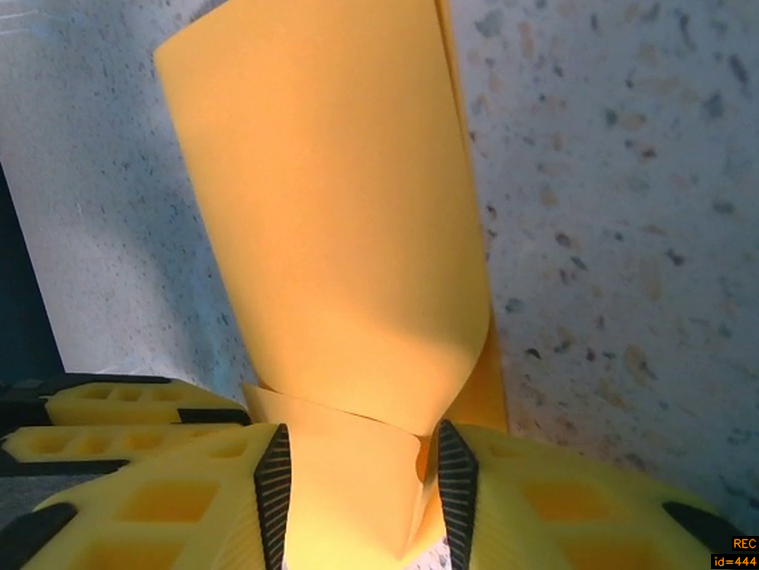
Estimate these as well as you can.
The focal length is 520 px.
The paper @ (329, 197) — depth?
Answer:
Its depth is about 11.2 cm.
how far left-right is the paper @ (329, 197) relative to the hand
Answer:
0.8 cm left.
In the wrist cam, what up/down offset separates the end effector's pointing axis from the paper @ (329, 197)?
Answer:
3.4 cm up.
